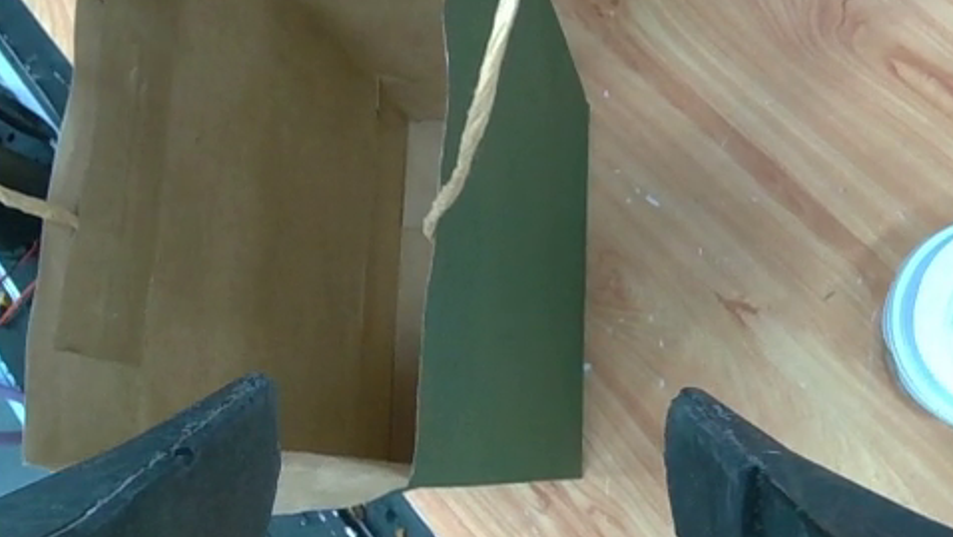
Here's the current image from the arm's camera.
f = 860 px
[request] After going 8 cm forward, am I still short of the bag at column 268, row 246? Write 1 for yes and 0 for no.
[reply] 1
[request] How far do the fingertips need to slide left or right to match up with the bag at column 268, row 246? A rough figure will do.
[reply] left by 9 cm
